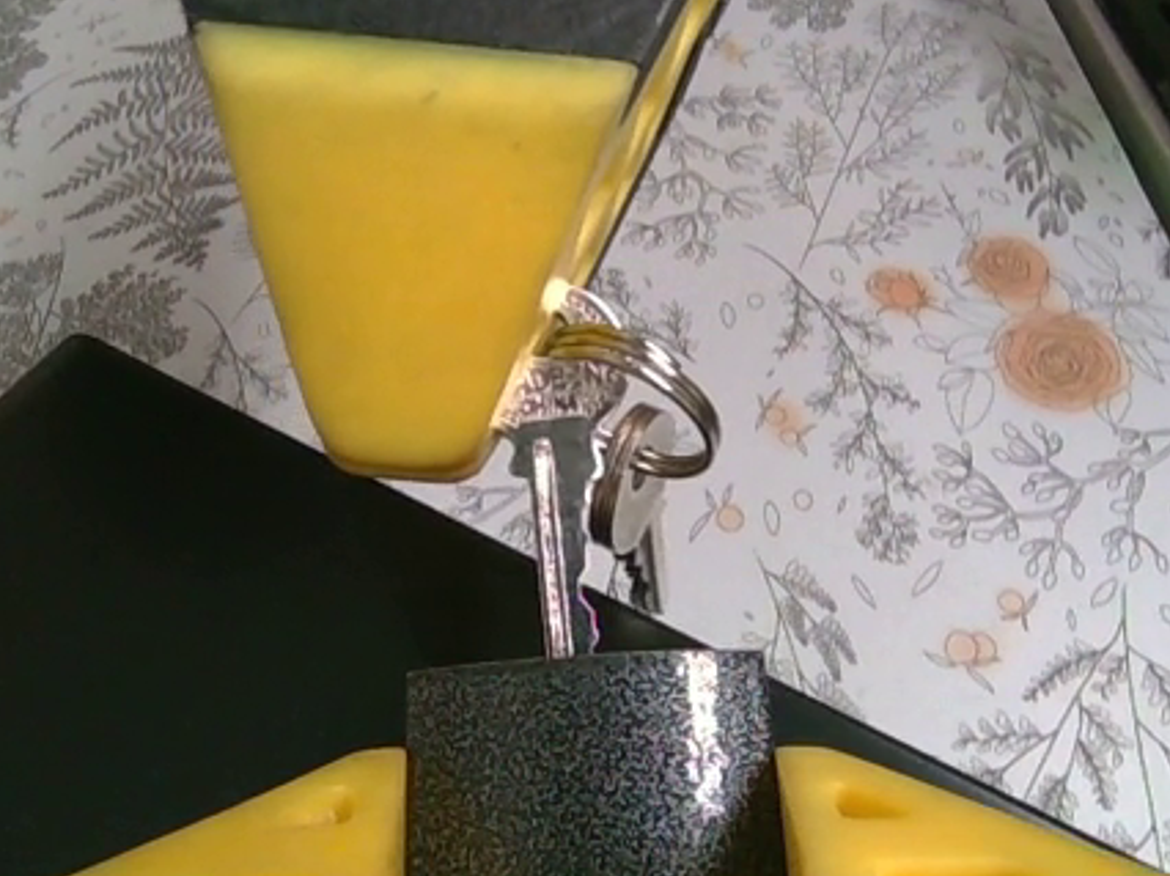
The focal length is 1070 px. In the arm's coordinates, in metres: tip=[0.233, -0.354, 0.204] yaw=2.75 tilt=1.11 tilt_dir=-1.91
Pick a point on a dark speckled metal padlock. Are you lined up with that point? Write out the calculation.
Dark speckled metal padlock: pixel (594, 794)
Spot straight below the gripper: (595, 805)
Error right in the image ≈ 0.001 m
Error up in the image ≈ -0.002 m
Image right, in the arm's axes = (cos(yaw), sin(yaw)) = (cos(2.75), sin(2.75)) = (-0.924, 0.382)
Image up, in the arm's axes = (-sin(yaw), cos(yaw)) = (-0.382, -0.924)
Move = error right * image right + error up * image up = 0.001 * (-0.924, 0.382) + (-0.002) * (-0.382, -0.924) = (0.000, 0.002) m
New position = tip + move = (0.233, -0.354) + (0.000, 0.002) = (0.233, -0.352) m
Distance to move = sqrt(0.000^2 + 0.002^2) = 0.002 m
Lined up (within 0.02 m)? 0.002 < 0.02, so yes
